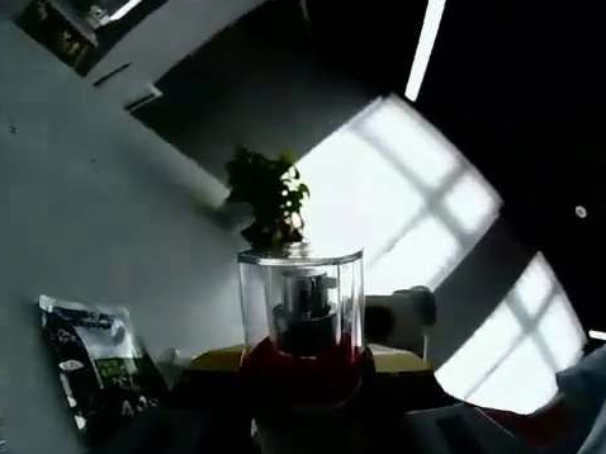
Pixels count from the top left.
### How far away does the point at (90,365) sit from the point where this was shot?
0.15 meters.

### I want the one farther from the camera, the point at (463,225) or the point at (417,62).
The point at (463,225).

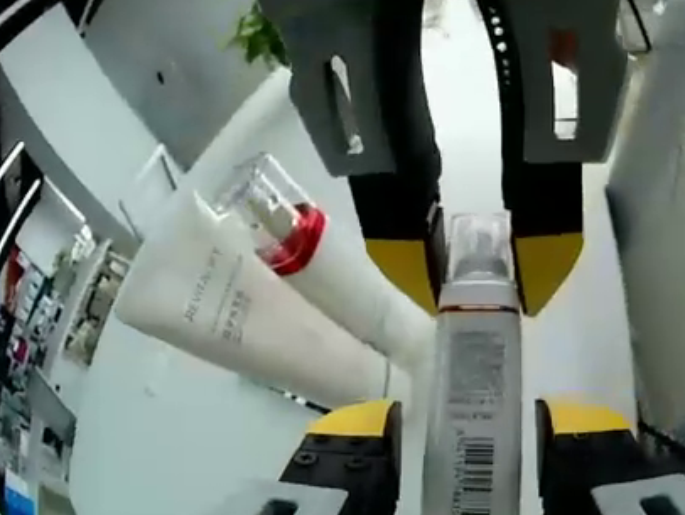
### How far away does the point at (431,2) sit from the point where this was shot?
0.80 meters.

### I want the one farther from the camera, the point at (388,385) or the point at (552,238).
The point at (388,385).

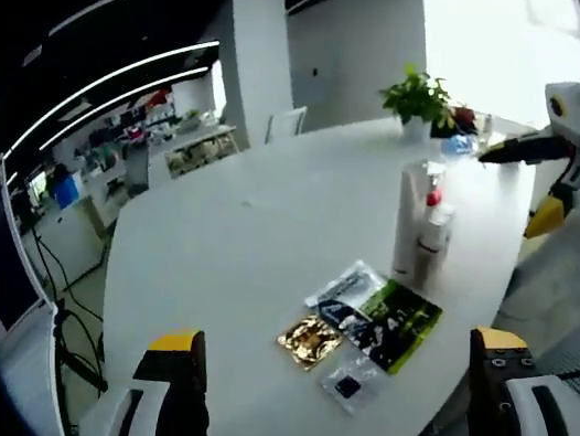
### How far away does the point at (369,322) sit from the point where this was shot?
0.26 meters.

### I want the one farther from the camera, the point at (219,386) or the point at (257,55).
The point at (257,55).

